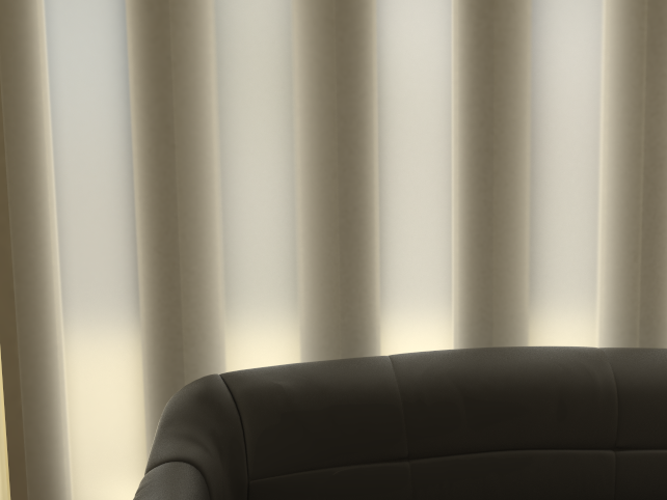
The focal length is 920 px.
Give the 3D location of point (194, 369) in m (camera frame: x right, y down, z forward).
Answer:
(-0.48, 0.42, 3.21)

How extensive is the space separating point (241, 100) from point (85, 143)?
539 millimetres

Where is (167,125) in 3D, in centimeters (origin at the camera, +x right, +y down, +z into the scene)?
(-56, -42, 314)

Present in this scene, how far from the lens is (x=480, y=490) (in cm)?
286

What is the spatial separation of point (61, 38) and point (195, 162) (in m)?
0.58

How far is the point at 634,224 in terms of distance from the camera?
330 centimetres

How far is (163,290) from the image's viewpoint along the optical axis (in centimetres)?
318

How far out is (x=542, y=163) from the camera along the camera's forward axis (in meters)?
3.26

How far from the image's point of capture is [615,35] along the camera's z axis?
128 inches

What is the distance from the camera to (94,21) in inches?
122

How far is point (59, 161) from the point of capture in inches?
123

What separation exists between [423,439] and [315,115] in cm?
115

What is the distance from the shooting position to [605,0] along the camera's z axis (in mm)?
3229

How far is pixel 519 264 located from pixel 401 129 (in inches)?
25.2

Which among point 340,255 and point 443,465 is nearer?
point 443,465

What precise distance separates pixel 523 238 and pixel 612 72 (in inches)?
26.0

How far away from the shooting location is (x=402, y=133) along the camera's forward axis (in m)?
3.21

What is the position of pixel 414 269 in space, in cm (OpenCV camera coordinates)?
(28, 7, 325)

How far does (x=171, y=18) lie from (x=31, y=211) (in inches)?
31.3

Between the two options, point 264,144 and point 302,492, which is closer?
point 302,492

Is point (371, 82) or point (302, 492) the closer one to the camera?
point (302, 492)
